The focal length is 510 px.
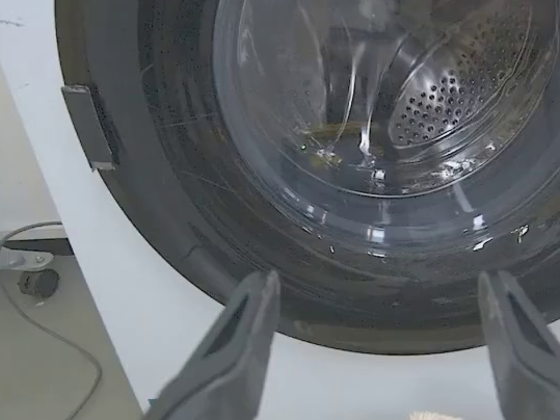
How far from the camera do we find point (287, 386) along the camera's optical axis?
0.56m

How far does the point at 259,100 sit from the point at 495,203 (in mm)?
226

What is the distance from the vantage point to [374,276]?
0.44 m

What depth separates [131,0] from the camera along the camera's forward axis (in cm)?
36.1

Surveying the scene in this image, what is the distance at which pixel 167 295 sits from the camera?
50.9cm

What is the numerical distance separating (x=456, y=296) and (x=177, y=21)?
0.31m

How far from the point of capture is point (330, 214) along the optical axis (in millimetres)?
475

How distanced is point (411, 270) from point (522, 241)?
0.329 feet

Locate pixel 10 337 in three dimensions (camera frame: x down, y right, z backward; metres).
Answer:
(0.225, -0.464, -0.965)

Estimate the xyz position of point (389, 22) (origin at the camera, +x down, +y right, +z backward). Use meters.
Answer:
(-0.147, 0.084, -0.400)

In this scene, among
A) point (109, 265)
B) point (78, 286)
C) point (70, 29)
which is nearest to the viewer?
point (70, 29)

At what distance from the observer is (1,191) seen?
3.633ft

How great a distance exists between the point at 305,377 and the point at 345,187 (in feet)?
0.73

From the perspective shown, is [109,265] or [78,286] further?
[78,286]

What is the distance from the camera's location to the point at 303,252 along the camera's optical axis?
44.6 centimetres

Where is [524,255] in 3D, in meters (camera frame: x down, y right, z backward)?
(0.038, 0.210, -0.409)

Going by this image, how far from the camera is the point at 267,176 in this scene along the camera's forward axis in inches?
17.97

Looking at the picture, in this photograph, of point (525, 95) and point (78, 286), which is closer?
point (525, 95)

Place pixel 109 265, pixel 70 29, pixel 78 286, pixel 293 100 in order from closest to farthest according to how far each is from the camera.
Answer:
1. pixel 70 29
2. pixel 293 100
3. pixel 109 265
4. pixel 78 286

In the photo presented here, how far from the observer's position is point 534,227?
0.40 meters

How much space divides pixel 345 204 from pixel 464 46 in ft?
0.57

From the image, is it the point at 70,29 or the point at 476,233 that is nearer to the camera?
the point at 70,29

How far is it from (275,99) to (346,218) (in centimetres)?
12.5
